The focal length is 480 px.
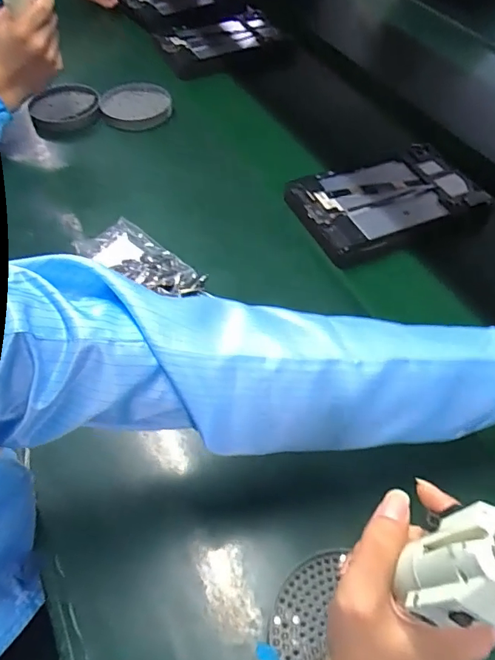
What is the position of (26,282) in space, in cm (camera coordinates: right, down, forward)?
(-12.1, -2.6, 26.2)

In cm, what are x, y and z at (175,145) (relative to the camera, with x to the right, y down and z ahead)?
(-11.8, -30.1, 78.4)

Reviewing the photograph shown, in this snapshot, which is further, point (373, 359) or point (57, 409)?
point (373, 359)

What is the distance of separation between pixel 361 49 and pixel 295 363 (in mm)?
1174

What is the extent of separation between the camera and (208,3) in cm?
109.4

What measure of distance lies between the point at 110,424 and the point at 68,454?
27.3cm

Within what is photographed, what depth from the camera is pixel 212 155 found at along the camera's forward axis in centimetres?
77.1

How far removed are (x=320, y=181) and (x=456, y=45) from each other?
63.7 cm

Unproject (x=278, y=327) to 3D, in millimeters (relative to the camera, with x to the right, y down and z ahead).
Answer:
(20, -2, 314)

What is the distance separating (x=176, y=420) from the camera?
0.992ft

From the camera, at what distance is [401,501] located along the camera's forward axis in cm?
25.9

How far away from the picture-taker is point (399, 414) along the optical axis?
32.1 cm

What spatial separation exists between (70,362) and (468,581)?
206mm

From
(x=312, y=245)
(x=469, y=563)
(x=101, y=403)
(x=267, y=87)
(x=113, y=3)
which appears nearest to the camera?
(x=469, y=563)

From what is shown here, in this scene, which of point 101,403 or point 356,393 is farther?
point 356,393

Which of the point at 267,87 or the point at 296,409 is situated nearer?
the point at 296,409

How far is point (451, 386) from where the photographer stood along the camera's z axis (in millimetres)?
317

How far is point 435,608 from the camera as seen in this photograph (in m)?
0.20

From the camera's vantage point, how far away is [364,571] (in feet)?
0.78

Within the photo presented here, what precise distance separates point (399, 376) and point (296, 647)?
0.21 meters

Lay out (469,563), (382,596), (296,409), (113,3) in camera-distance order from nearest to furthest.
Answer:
(469,563)
(382,596)
(296,409)
(113,3)

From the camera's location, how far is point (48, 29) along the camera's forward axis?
64.3cm

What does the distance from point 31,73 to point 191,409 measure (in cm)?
63.1
